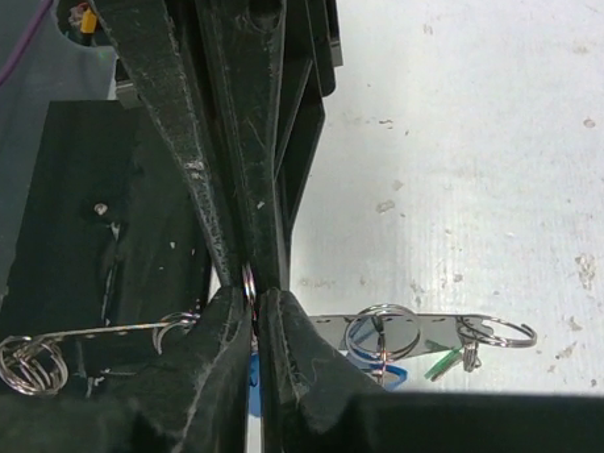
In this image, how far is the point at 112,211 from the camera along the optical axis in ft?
1.242

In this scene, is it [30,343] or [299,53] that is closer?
[299,53]

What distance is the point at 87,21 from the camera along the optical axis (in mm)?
424

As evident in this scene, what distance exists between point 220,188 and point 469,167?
26.4 centimetres

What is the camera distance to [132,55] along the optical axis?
0.139m

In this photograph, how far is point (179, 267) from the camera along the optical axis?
1.190ft

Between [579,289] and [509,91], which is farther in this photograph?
[509,91]

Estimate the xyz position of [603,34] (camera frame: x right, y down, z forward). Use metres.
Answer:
(0.208, -0.133, 0.408)

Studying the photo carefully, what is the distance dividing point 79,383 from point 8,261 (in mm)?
101

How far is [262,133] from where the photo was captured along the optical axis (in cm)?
14.3

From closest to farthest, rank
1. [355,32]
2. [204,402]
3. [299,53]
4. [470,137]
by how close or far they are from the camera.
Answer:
1. [204,402]
2. [299,53]
3. [470,137]
4. [355,32]

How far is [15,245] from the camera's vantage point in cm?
37.4

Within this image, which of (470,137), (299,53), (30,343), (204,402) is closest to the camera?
(204,402)

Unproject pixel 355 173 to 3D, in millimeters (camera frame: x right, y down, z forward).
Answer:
(35, -35, 380)

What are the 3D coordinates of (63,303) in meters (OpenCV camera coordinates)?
(-0.153, 0.049, 0.357)

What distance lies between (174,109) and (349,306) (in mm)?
228

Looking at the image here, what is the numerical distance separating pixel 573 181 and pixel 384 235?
0.123 m

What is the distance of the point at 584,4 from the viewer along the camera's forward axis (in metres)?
0.418

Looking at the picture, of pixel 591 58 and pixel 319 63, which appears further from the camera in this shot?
pixel 591 58

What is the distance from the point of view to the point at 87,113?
0.408 meters

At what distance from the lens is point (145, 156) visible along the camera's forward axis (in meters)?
0.393

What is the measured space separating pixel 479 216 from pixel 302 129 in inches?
8.21

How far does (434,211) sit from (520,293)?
70 millimetres
